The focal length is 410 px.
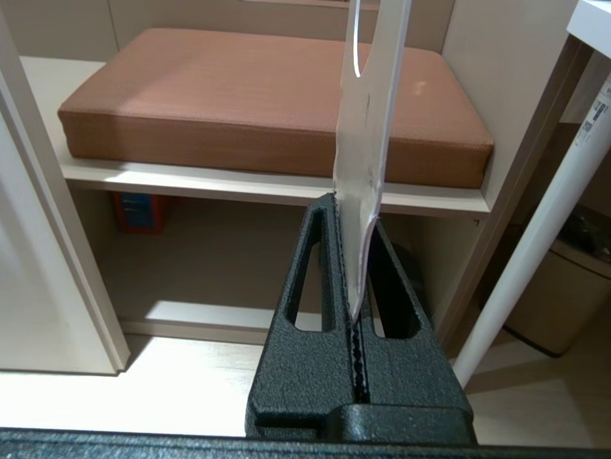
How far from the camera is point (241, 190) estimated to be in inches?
25.73

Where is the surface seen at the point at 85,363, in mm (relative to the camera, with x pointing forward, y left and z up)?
(811, 444, -270)

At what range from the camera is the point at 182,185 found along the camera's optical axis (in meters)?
0.652

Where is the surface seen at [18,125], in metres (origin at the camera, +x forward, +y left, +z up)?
(0.497, 0.355, 0.129)

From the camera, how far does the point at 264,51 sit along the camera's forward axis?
85.7 centimetres

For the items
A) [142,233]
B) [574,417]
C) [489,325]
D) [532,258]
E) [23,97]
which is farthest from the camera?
[142,233]

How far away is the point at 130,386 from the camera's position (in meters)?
0.832

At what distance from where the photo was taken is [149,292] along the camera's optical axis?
3.074 feet

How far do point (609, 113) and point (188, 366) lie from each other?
83.9 cm

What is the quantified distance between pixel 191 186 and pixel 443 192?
41.3 cm

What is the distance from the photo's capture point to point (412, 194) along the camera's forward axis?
0.671 meters

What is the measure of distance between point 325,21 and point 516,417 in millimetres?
951

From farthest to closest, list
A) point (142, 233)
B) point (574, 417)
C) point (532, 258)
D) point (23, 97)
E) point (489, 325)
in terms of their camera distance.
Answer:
point (142, 233) > point (574, 417) > point (489, 325) > point (532, 258) > point (23, 97)

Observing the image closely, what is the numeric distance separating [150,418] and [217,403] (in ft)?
0.427

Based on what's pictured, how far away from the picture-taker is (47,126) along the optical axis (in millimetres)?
747

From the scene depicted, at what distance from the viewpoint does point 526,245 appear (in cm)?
59.5

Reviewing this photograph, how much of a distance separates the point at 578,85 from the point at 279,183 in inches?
16.90

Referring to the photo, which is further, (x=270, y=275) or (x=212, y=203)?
(x=212, y=203)

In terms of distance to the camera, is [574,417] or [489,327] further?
[574,417]

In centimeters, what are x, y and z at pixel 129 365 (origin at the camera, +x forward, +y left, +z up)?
(86.4, 37.8, -29.2)

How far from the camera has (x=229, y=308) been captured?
92.5cm

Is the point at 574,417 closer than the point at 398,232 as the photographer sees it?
Yes

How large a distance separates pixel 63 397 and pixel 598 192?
149.5cm
